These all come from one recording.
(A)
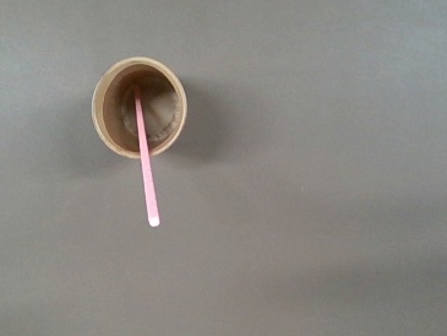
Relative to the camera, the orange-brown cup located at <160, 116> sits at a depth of 51.8cm.
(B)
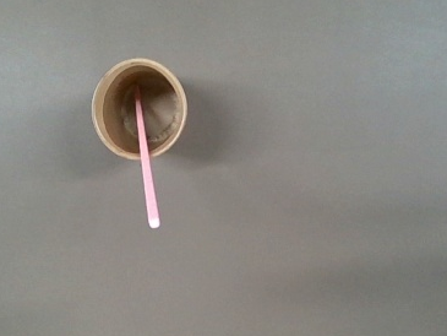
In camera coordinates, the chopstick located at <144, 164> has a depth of 38.1cm.
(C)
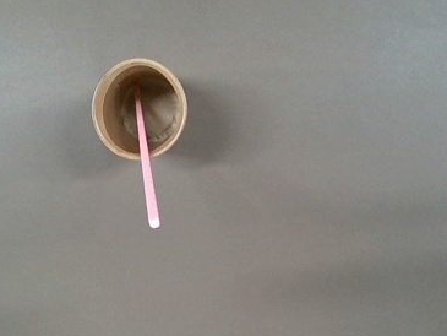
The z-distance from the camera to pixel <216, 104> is 52.8cm.
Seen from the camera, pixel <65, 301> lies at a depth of 53.9cm.
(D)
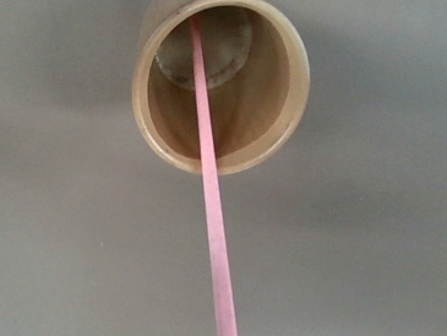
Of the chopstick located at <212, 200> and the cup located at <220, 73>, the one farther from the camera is the cup.
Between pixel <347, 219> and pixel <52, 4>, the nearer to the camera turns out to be pixel <52, 4>.
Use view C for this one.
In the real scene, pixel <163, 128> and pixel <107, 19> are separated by 12.9cm, point to point.
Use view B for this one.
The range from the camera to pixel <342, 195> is 54.7cm.
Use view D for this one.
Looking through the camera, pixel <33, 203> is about 37.0cm away.
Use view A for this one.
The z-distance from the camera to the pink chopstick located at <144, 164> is 38.0cm.
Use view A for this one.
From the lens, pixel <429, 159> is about 54.8cm away.
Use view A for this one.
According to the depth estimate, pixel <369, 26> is 53.0cm from the camera.
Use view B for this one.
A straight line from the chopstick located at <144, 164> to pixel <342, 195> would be 25.9cm long.
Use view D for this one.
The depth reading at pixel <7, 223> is 37.5cm.
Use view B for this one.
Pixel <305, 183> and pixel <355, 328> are 18.9cm apart.
